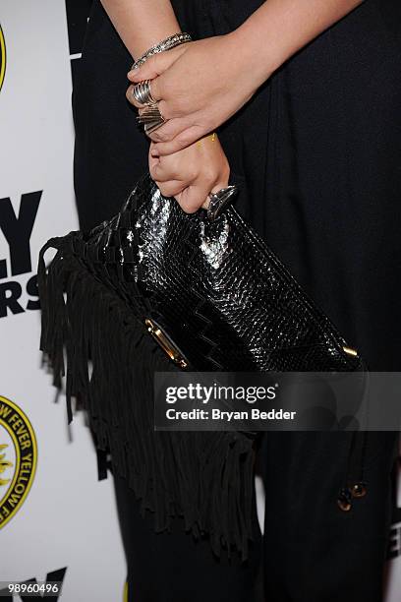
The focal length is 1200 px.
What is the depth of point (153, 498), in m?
1.254
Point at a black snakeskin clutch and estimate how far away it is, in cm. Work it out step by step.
Position in the image: (192, 331)
Edge pixels: (136, 186), (227, 546)
Size in the image = sqrt((227 - 136)^2 + (546 - 186)^2) = 371 px
Real size ≈ 37.2 cm
Distance from the camera = focal length * real size / size in the image = 1200 * 37.2 / 371 = 120.3 cm
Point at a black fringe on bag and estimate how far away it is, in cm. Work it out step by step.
Position in the image: (129, 408)
Edge pixels: (40, 252), (244, 559)
Size in the image = sqrt((244 - 40)^2 + (559 - 252)^2) = 369 px
Real size ≈ 37.9 cm
Distance from the camera = focal length * real size / size in the image = 1200 * 37.9 / 369 = 123.3 cm
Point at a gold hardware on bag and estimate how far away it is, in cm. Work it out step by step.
Position in the image: (166, 343)
Edge pixels: (145, 319), (186, 367)
Size in the image = sqrt((186 - 145)^2 + (367 - 319)^2) = 63 px
Real size ≈ 6.2 cm
Distance from the camera = focal length * real size / size in the image = 1200 * 6.2 / 63 = 118.1 cm
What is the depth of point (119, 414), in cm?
124.8
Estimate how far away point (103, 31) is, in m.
1.191
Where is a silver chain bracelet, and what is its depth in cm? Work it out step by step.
Position in the image: (163, 47)
Edge pixels: (131, 67), (188, 33)
Size in the image = sqrt((188 - 131)^2 + (67 - 33)^2) = 66 px
Real size ≈ 6.3 cm
Distance from the camera = focal length * real size / size in the image = 1200 * 6.3 / 66 = 114.5 cm
